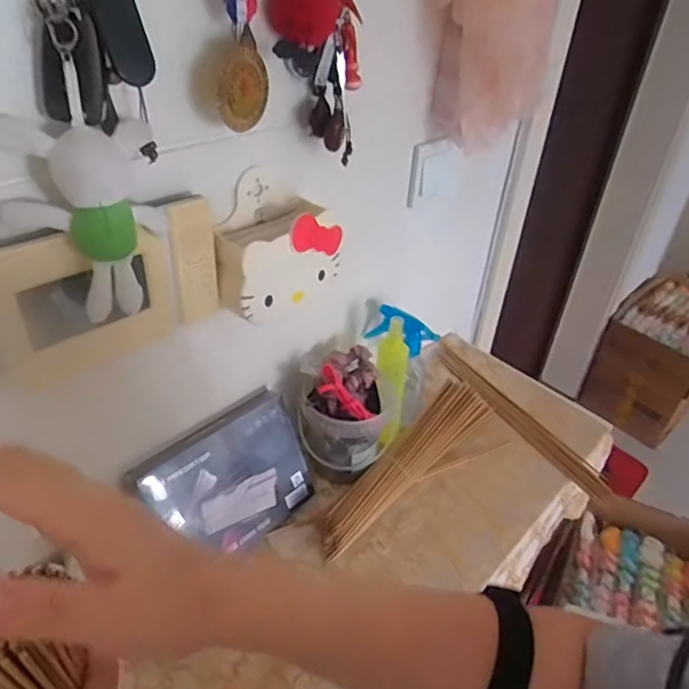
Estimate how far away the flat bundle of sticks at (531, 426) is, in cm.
88.8
